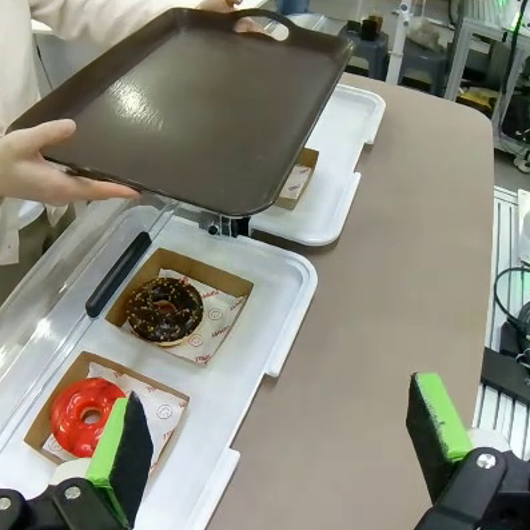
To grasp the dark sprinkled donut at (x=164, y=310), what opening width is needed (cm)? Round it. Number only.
9

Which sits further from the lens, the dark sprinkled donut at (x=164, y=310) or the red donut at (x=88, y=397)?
dark sprinkled donut

